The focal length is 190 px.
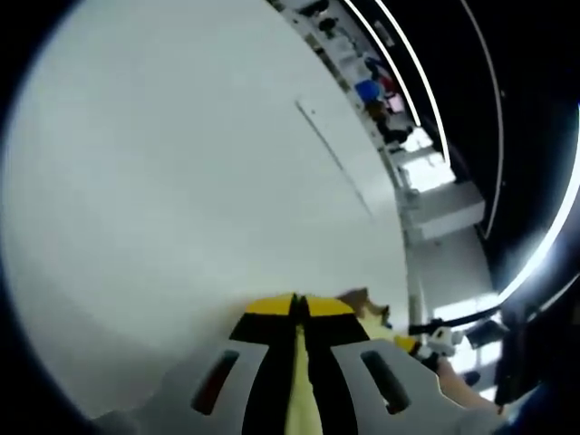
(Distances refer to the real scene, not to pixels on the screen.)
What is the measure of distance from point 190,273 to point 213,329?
0.100 ft

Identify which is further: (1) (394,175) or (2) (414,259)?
(2) (414,259)

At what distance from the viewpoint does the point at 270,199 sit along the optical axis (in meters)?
0.141

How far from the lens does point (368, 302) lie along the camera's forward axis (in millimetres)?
233

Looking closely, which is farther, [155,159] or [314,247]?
[314,247]

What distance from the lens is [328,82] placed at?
1.692ft

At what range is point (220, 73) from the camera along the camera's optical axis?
5.07 inches

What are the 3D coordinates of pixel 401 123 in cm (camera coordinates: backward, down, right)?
(-560.9, -315.0, 367.1)

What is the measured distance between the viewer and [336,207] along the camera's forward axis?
0.785 feet

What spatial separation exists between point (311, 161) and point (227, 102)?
118mm

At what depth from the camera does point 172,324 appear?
0.199 feet

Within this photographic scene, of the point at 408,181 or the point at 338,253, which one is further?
the point at 408,181

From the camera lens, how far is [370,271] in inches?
11.22

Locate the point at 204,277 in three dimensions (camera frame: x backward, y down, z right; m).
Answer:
(-0.083, 0.032, -0.046)

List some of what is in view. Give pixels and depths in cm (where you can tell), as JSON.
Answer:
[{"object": "white block", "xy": [449, 208], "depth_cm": 316.1}, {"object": "yellow garment", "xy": [300, 398]}, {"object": "tan collar", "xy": [362, 304], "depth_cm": 21.5}, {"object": "white table", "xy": [181, 181], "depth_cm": 8.7}]

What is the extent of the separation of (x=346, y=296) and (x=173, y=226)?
174mm

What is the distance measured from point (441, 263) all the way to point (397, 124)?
4.715 metres

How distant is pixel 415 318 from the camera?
4.685 ft
